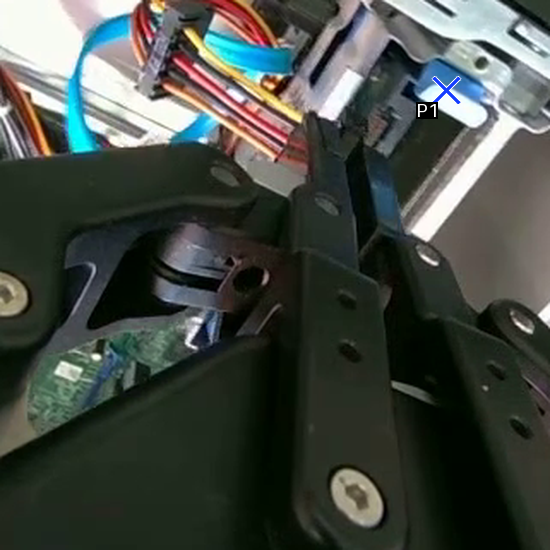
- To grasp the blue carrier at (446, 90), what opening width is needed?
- 10 millimeters.
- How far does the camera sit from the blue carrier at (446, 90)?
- 155 millimeters.
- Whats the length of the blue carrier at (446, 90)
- 18 millimeters.
